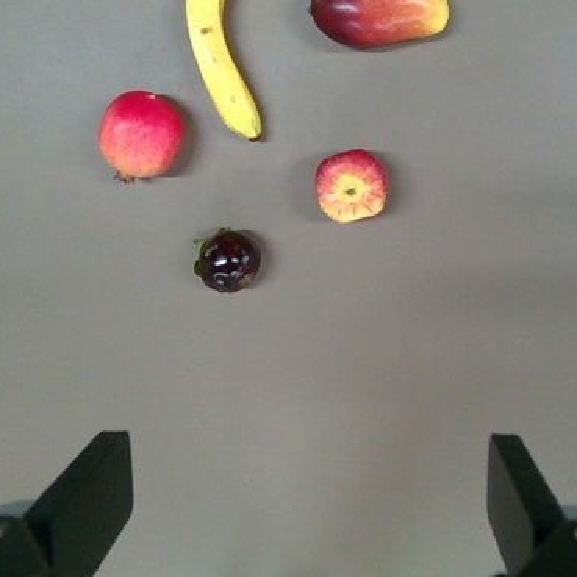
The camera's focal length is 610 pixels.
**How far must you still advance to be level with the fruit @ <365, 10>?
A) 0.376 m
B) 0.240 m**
A

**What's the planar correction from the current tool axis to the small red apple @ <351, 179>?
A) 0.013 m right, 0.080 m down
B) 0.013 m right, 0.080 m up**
B

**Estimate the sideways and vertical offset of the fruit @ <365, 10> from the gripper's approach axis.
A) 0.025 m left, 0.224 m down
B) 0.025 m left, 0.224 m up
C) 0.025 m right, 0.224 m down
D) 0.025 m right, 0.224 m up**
D

